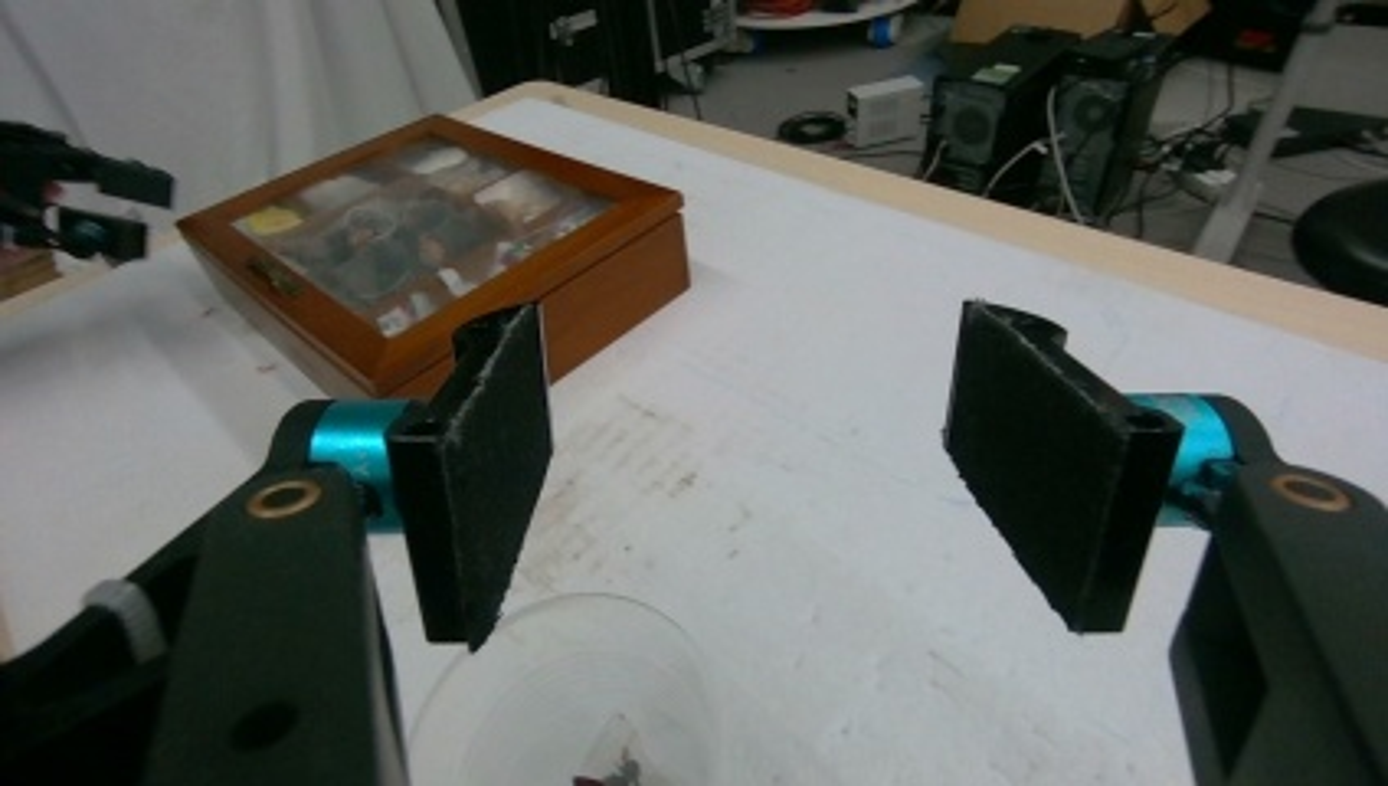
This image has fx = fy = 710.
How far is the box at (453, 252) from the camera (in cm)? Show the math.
Real size ≈ 27.9 cm
Edges: (218, 282), (682, 223)
Apparent size = √((682 − 218)² + (282 − 223)²) = 468 px
Distance from the camera = focal length × real size / apparent size = 710 × 27.9 / 468 = 42.3 cm
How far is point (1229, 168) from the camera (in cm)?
174.4
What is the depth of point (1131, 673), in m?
0.243
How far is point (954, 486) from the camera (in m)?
0.308
